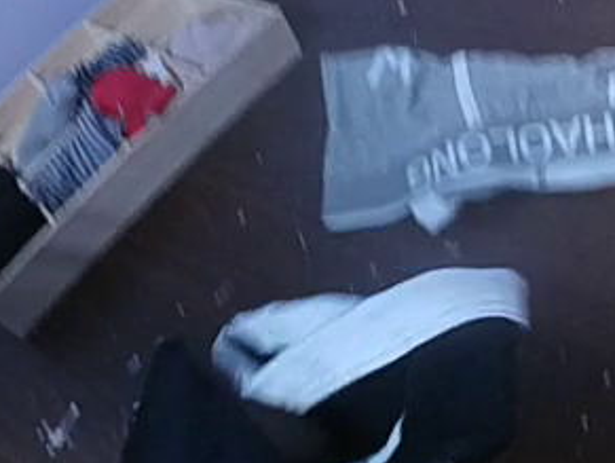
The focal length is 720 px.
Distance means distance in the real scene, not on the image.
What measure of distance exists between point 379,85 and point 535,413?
249mm

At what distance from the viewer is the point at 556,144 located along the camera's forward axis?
40.9 centimetres

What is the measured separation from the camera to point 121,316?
1.669ft

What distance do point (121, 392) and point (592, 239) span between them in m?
0.316

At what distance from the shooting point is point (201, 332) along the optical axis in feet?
1.532

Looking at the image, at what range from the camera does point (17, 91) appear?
72.2cm

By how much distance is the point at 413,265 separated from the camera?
430 mm

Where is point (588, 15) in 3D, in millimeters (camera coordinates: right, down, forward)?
(211, -164, 499)

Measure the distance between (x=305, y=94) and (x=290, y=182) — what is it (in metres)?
0.096

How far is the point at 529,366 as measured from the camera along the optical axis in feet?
1.179

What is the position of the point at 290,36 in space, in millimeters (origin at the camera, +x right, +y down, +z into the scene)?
(-16, -166, 599)

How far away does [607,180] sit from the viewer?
40.5 cm

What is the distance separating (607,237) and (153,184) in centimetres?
35.1

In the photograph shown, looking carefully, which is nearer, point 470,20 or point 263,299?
point 263,299

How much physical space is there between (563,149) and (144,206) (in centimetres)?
33.0

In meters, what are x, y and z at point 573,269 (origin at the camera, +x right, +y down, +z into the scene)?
(0.148, 0.021, 0.382)

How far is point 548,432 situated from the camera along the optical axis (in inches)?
13.12

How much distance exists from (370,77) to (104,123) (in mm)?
220

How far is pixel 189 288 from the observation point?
0.496m

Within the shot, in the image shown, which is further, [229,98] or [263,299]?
[229,98]

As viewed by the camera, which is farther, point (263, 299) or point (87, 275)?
point (87, 275)
